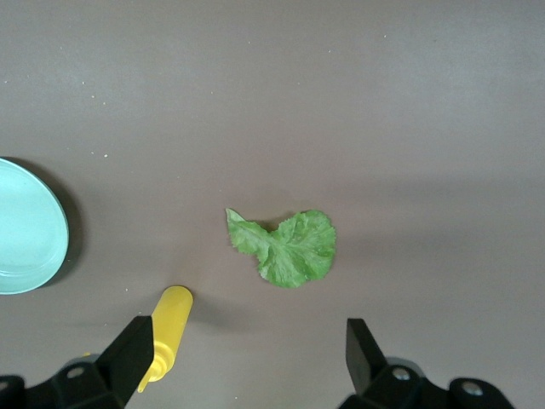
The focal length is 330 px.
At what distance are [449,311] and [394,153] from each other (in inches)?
10.79

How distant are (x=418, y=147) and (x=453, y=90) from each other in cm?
8.5

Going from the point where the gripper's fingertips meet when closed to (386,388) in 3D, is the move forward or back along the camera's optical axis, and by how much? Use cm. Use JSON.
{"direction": "back", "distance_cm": 6.6}

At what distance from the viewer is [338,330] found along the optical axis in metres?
0.53

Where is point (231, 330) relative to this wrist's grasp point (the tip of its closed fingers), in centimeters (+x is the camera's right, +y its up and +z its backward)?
(-5.8, -13.8, -35.9)

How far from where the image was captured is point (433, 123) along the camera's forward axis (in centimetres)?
44.7

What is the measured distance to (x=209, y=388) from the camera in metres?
0.55

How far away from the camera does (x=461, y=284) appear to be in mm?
510

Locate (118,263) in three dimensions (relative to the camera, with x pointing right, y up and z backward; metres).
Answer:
(-0.232, -0.086, -0.489)

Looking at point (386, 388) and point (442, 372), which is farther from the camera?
point (442, 372)

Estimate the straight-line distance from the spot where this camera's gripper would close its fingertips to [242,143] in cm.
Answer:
32.0

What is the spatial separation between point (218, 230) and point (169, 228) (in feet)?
0.23

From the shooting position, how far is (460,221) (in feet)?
1.59

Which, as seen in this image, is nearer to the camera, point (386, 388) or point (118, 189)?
point (386, 388)

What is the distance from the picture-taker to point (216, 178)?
1.505ft

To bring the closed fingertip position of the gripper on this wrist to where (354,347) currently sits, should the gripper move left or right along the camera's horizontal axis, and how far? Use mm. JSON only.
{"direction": "right", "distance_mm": 43}

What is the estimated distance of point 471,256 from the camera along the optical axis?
19.63 inches

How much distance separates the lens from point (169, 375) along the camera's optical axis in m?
0.54

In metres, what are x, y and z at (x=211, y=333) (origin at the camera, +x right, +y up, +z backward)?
(-0.100, -0.203, -0.523)

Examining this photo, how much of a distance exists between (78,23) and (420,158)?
477 millimetres

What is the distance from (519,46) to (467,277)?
1.081 feet

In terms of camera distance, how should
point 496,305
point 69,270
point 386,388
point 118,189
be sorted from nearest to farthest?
point 386,388 < point 118,189 < point 69,270 < point 496,305

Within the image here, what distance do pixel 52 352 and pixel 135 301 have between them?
0.17 m

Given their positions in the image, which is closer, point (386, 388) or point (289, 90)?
point (386, 388)

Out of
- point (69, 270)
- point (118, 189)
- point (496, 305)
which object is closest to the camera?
point (118, 189)

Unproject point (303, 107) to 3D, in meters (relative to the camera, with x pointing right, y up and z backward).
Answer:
(0.038, 0.130, -0.437)

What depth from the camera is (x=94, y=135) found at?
439mm
